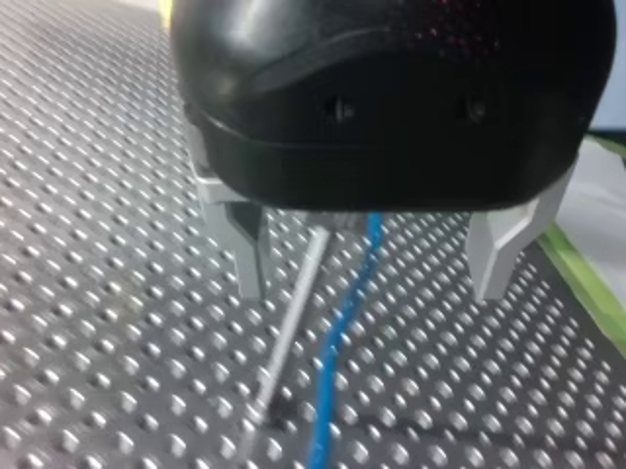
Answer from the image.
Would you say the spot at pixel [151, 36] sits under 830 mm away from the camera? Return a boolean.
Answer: true
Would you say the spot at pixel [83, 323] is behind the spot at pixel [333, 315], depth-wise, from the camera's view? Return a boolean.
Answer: false
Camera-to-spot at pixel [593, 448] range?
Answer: around 308 mm
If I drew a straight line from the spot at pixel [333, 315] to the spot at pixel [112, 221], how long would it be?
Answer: around 137 mm
